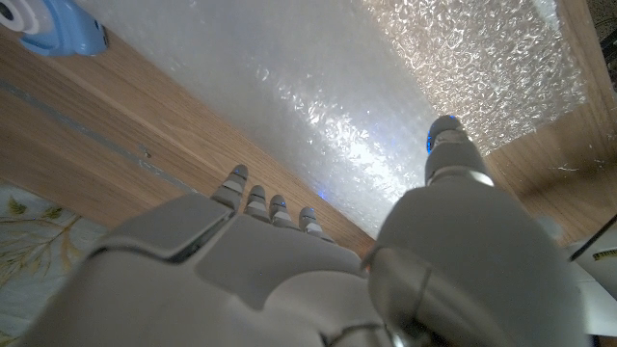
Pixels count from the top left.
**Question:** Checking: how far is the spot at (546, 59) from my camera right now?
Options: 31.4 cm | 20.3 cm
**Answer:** 20.3 cm

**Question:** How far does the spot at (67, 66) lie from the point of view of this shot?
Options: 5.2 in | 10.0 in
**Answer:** 10.0 in

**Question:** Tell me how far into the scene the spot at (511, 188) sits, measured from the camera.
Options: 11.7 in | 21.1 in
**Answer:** 11.7 in

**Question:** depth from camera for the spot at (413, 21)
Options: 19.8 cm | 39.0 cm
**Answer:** 19.8 cm

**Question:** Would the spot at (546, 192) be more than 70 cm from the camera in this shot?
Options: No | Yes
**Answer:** No

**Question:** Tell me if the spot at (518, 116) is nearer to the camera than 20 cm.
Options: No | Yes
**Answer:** No

